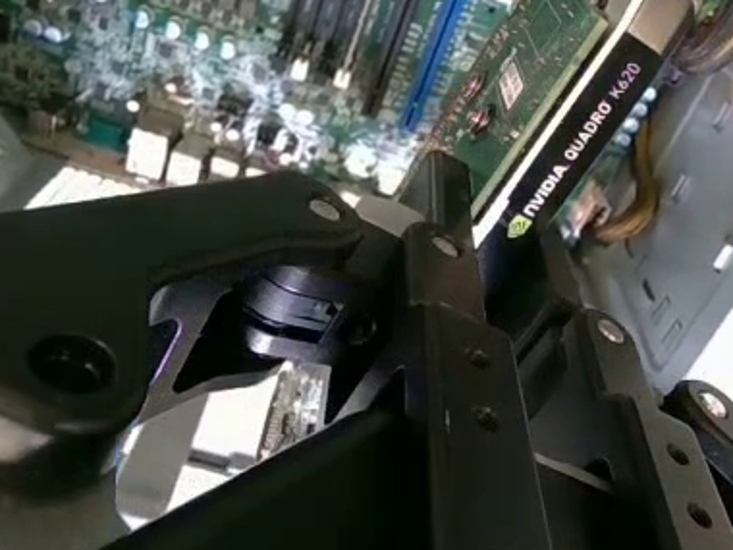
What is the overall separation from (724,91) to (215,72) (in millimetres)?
244

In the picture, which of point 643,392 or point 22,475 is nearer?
point 22,475

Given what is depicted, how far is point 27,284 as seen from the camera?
0.08 meters

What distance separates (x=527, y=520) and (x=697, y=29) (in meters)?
0.28

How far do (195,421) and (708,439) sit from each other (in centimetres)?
39.2

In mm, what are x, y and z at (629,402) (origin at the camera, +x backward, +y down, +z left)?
(-101, 17, -36)

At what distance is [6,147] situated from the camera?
1.154ft

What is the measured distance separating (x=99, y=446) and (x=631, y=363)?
0.252ft

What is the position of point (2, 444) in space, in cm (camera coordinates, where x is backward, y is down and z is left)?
(-7.0, 1.5, 3.1)

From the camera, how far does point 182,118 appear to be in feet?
1.31

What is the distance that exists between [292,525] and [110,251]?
37 millimetres

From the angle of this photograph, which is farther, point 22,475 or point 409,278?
point 409,278

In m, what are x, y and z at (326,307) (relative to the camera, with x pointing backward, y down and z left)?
(-0.113, 0.005, 0.005)

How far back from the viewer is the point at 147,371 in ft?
0.25

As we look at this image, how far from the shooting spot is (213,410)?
0.53m

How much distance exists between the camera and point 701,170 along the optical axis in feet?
1.07

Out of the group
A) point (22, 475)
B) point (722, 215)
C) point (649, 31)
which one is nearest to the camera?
point (22, 475)

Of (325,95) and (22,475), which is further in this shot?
(325,95)

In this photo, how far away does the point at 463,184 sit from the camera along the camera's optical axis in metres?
0.14

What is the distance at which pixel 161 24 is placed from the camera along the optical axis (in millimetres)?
375

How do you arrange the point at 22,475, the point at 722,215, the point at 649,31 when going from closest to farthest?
the point at 22,475 < the point at 649,31 < the point at 722,215

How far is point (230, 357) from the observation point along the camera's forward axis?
0.12 meters
